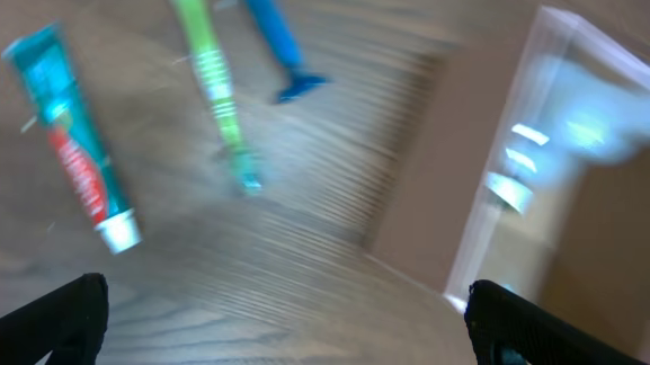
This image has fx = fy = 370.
Query: Should a stitched panorama frame go on the right or left edge to reveal more space on the side of the gripper opposite the green toothbrush at (205, 61)?
Result: right
Query: A gripper sweeps horizontally across the image from the right edge to the left edge. Which does it pass first, the teal-and-red toothpaste tube at (72, 144) or the green toothbrush at (205, 61)?
Result: the green toothbrush
Query: Seen from the camera, does reaching the blue razor at (272, 27) from its left put the hand between the teal-and-red toothpaste tube at (72, 144) and the blue razor at (272, 27)?
Result: yes
